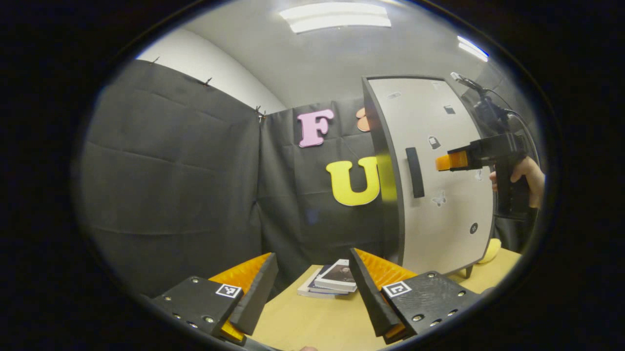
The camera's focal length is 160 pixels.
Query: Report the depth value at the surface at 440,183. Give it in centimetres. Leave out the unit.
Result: 32.9
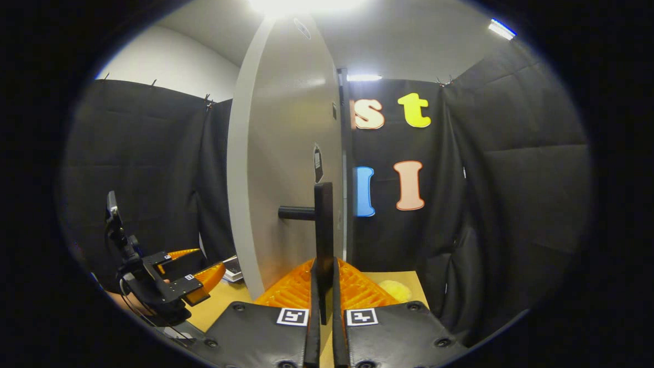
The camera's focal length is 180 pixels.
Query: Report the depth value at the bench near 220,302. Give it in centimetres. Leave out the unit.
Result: 42.1
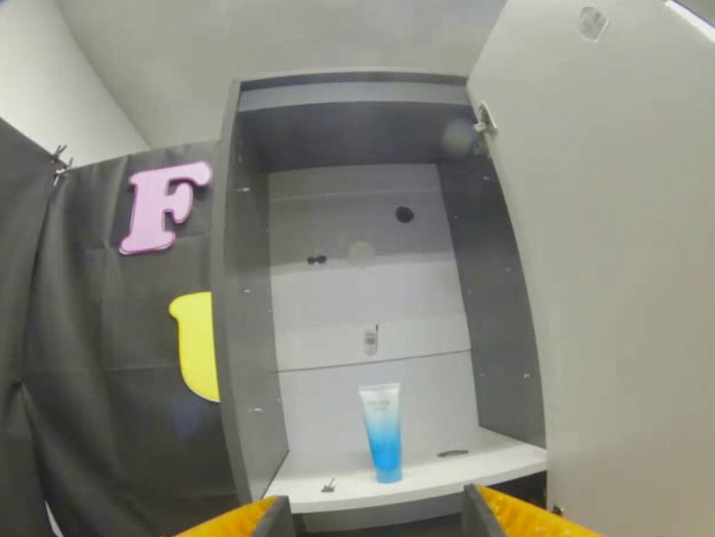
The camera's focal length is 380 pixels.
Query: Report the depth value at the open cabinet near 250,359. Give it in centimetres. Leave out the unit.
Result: 45.7
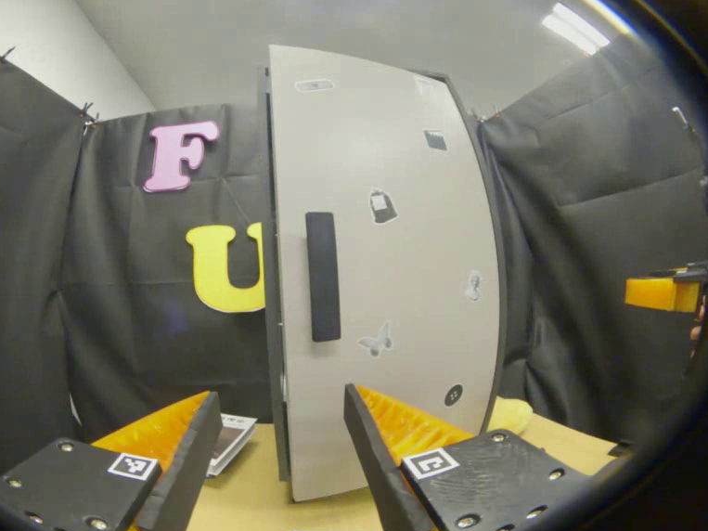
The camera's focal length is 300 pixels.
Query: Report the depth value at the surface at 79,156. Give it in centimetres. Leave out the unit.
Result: 73.2
